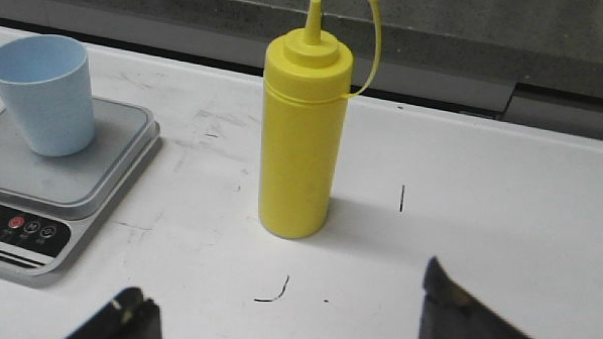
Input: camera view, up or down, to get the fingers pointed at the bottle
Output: up
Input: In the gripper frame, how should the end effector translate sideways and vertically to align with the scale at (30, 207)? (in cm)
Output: left 20.7 cm and down 9.2 cm
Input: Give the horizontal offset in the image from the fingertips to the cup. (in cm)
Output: left 19.0 cm
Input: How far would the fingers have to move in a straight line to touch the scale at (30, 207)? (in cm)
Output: 35.9 cm
